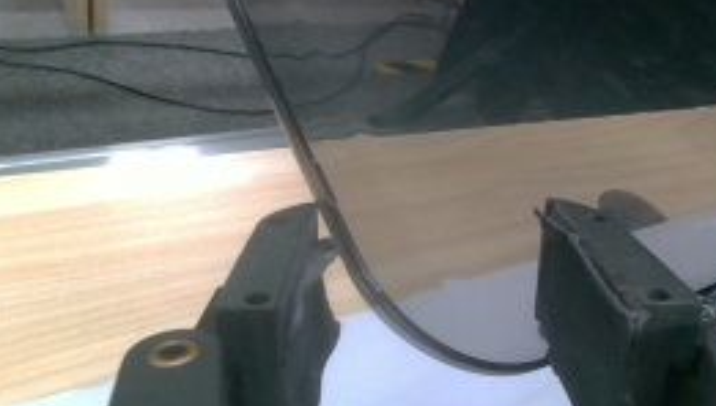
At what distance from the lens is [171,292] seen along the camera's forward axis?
20.1cm

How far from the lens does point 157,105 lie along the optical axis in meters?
1.242

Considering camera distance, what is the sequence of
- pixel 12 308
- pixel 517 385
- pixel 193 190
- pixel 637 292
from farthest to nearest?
1. pixel 193 190
2. pixel 517 385
3. pixel 12 308
4. pixel 637 292

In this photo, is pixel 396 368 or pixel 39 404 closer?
pixel 39 404

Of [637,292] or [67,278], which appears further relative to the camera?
[67,278]

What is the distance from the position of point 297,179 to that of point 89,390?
0.127 metres

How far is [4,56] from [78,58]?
13.3 centimetres

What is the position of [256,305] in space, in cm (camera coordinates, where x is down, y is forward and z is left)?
(1.3, 7.4, 1.3)

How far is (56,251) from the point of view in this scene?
207 millimetres

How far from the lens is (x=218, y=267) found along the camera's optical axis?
213 mm

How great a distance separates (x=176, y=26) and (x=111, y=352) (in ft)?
4.536

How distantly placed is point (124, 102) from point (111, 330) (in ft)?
3.698

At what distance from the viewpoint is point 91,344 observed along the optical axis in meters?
0.181

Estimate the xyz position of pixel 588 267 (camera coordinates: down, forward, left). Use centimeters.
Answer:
(0.9, 8.4, -3.3)

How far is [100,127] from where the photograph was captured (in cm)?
115.4

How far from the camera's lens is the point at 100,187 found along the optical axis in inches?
9.20

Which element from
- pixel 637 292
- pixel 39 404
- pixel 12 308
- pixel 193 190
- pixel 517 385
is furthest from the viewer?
pixel 193 190

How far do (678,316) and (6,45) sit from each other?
4.588ft

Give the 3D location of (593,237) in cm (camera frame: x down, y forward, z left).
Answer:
(0.5, 9.1, -3.7)

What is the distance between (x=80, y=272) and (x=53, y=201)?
0.038 meters

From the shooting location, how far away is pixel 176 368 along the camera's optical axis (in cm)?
6.6

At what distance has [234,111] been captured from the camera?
130.8cm

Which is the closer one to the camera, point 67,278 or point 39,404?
point 39,404
